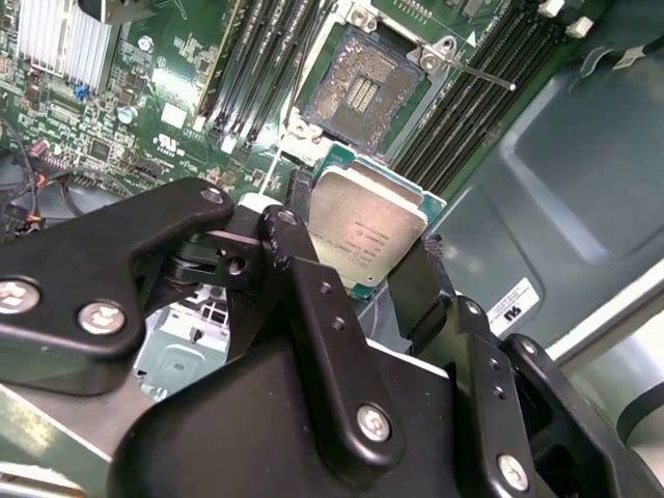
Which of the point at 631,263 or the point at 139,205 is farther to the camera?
the point at 631,263

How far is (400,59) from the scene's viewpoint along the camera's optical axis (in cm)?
23.0

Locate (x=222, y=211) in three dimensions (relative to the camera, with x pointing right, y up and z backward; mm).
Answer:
(-27, 9, -101)

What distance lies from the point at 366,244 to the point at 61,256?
4.00 inches

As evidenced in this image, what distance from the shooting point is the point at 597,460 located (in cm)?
8.6

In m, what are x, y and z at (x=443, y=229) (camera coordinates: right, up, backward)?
(0.078, 0.012, -0.282)

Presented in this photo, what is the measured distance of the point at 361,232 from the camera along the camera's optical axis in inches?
5.81

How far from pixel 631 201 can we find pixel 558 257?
0.035 metres

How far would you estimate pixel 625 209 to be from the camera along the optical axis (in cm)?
16.5

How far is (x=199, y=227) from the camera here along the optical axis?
96 mm

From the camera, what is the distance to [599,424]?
95 millimetres

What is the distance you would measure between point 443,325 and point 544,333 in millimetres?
75

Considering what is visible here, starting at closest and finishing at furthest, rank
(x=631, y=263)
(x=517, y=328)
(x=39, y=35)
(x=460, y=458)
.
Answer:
(x=460, y=458) → (x=631, y=263) → (x=517, y=328) → (x=39, y=35)

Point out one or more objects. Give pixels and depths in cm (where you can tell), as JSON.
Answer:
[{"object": "cpu", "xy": [368, 233], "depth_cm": 14.8}, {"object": "thin wire lever", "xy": [477, 73]}]

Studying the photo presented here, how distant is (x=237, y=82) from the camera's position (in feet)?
0.782

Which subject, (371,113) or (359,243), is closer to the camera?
(359,243)

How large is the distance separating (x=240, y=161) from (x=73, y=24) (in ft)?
0.370

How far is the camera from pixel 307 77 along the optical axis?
23.7 cm
